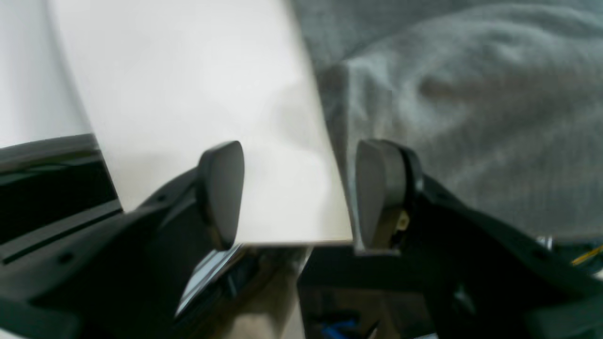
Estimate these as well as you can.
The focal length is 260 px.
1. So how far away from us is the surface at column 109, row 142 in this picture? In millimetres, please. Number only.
267
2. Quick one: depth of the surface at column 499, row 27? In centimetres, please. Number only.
13.7
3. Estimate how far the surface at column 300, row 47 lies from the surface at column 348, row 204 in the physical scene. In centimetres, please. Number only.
12.1
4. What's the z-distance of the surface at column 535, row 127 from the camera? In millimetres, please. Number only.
143
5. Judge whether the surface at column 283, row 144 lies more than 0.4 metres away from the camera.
No.
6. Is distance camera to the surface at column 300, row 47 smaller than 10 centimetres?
No.
